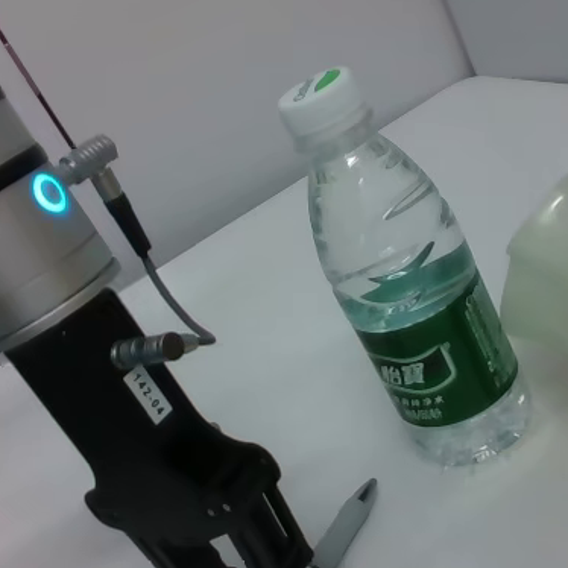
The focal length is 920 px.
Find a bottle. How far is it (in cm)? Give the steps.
Location: (410, 304)
Endpoints: (311, 77), (488, 457)
Size in the image = √((488 − 311)² + (457 − 77)²) = 419 px
True size ≈ 18.0 cm
Distance from the camera = focal length × true size / size in the image = 920 × 18.0 / 419 = 39.5 cm
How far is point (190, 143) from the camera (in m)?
0.835
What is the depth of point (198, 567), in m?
0.372
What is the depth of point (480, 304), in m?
0.385
